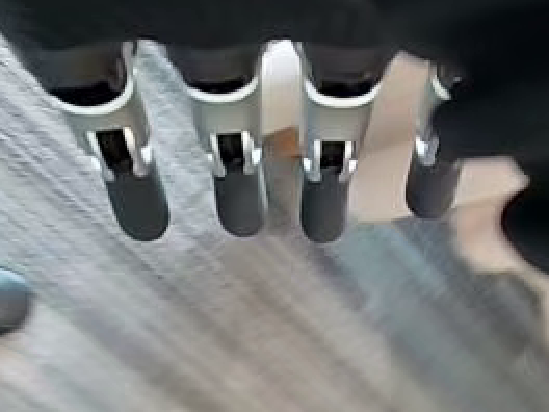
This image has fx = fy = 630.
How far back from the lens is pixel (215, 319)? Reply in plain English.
In this image, the depth of pixel (215, 319) is roughly 613 millimeters.
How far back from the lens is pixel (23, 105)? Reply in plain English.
In this image, the depth of pixel (23, 105) is roughly 538 millimeters.
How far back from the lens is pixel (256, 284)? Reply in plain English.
In this image, the depth of pixel (256, 284) is roughly 622 millimeters.
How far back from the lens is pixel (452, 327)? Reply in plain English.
In this image, the depth of pixel (452, 327) is roughly 693 millimeters.
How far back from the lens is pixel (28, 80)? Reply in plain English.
In this image, the depth of pixel (28, 80) is roughly 539 millimeters.
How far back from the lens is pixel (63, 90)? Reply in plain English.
In this image, the depth of pixel (63, 90) is roughly 117 millimeters.
